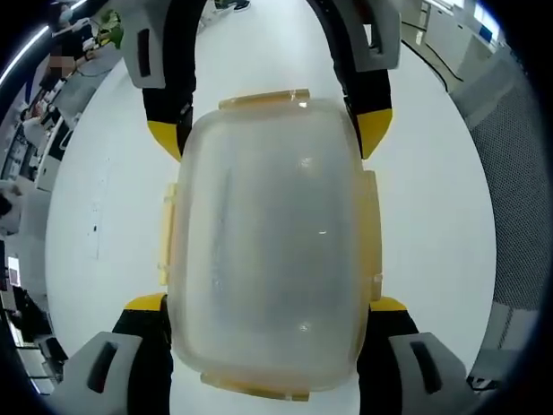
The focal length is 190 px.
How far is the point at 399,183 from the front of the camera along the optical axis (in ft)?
0.489

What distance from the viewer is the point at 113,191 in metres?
0.217

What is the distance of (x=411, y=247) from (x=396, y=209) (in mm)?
38

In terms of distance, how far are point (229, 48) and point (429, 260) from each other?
17.02 inches

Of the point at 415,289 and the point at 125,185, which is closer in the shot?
the point at 415,289

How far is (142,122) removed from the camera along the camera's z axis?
243mm

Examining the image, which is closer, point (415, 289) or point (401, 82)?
point (415, 289)

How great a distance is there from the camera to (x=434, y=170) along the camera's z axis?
14.4cm

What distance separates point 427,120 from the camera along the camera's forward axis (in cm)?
15.8

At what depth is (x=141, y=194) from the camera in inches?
7.87

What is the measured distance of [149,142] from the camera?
0.222 m

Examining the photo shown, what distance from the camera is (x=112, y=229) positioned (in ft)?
0.654

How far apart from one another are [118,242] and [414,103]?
1.417 feet

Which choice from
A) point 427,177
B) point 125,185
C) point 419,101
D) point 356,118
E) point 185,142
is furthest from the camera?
point 125,185

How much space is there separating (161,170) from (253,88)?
155 mm

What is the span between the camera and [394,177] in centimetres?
15.1

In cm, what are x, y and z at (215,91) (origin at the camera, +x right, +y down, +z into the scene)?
(-8.5, -16.1, 22.1)

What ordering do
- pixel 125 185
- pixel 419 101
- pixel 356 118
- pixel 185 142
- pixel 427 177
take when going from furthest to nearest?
pixel 125 185 → pixel 419 101 → pixel 427 177 → pixel 185 142 → pixel 356 118

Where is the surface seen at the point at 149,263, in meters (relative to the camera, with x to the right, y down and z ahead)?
(-0.144, 0.064, 0.174)

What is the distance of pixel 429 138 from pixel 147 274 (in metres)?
0.358

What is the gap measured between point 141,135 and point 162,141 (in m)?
0.211

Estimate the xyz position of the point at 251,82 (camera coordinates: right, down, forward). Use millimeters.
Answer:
(-33, -167, 213)

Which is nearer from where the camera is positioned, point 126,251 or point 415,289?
point 415,289
